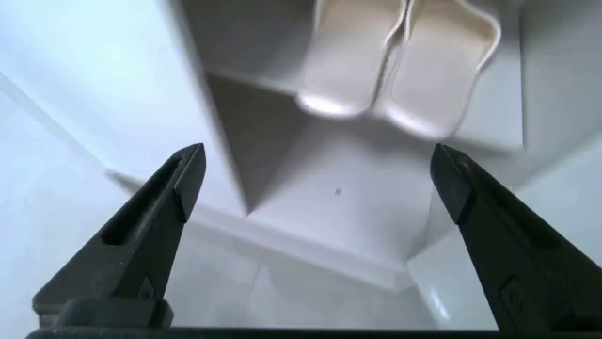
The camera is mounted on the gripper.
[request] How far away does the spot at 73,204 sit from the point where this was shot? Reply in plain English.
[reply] Relative to the camera, the spot at 73,204 sits at a depth of 67.2 centimetres.
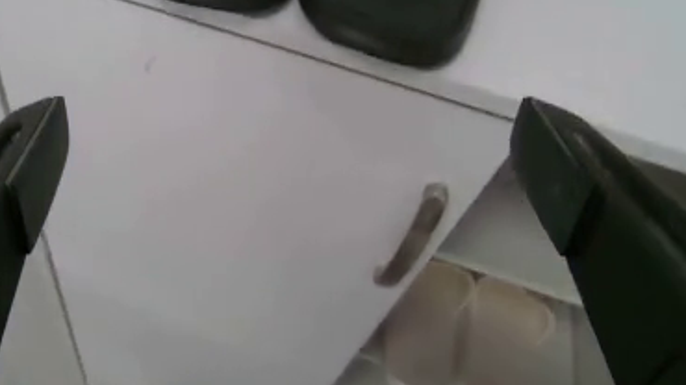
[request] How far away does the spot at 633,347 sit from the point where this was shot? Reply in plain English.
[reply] Relative to the camera, the spot at 633,347 sits at a depth of 9.7 centimetres.
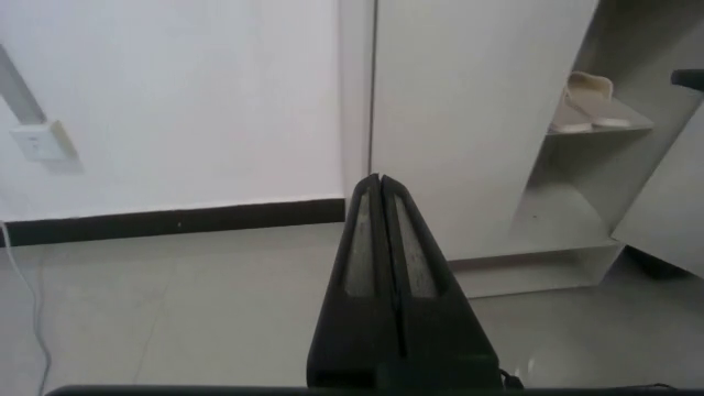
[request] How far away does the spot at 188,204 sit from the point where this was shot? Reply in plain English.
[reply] Relative to the camera, the spot at 188,204 sits at a depth of 87.7 centimetres.
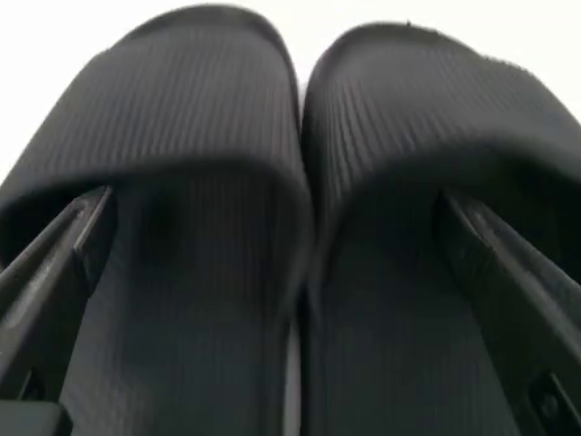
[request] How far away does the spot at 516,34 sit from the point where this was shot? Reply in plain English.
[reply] Relative to the camera, the spot at 516,34 sits at a depth of 25.5 centimetres.
